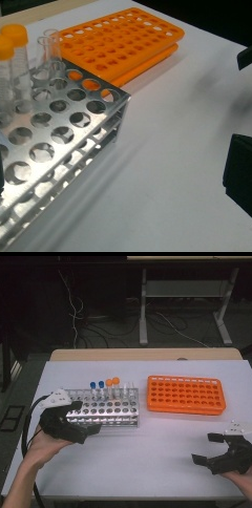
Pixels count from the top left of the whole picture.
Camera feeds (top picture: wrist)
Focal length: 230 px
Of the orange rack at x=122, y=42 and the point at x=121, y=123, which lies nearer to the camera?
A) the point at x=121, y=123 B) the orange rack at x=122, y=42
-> A)
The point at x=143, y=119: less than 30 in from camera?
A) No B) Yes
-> B)
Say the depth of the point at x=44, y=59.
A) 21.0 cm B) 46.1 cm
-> A)
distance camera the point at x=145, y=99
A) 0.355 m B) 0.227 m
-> A)
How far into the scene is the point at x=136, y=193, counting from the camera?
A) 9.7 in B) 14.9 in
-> A)
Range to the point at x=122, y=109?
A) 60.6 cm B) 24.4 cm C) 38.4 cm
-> B)
